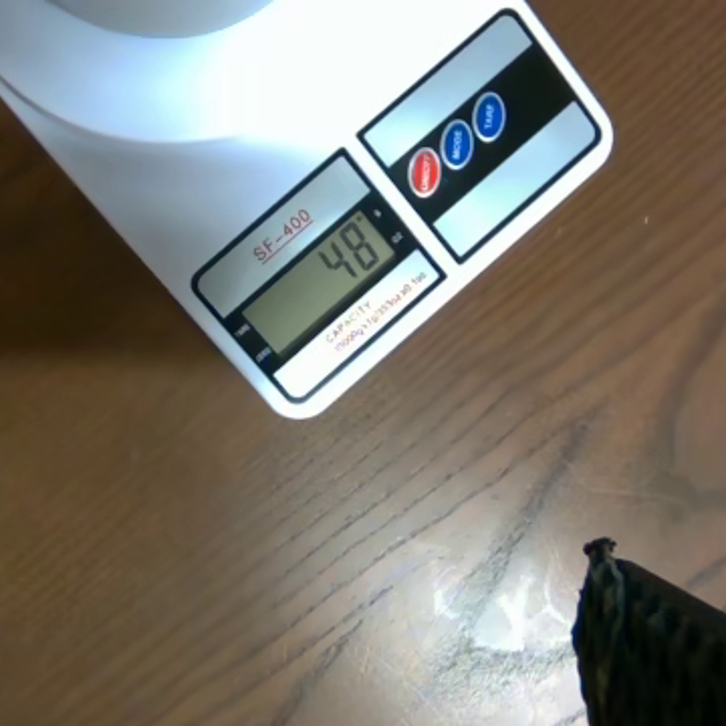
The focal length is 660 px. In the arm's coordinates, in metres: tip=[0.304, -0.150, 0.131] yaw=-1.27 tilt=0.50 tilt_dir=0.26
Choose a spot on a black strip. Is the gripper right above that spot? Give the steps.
Black strip: pixel (541, 85)
Spot straight below the gripper: (263, 474)
Offset right in the picture ≈ 0.091 m
Offset up in the picture ≈ 0.133 m
Picture right, in the arm's axes = (cos(yaw), sin(yaw)) = (cos(-1.27), sin(-1.27)) = (0.296, -0.955)
Picture up, in the arm's axes = (-sin(yaw), cos(yaw)) = (0.955, 0.296)
Move = offset right · picture right + offset up · picture up = 0.091 · (0.296, -0.955) + 0.133 · (0.955, 0.296) = (0.154, -0.048) m
Target = tip + move = (0.304, -0.150) + (0.154, -0.048) = (0.458, -0.198) m
Length of the move = √(0.154² + (-0.048)²) = 0.161 m
Lined up (within 0.02 m)? 0.161 ≥ 0.02, so no
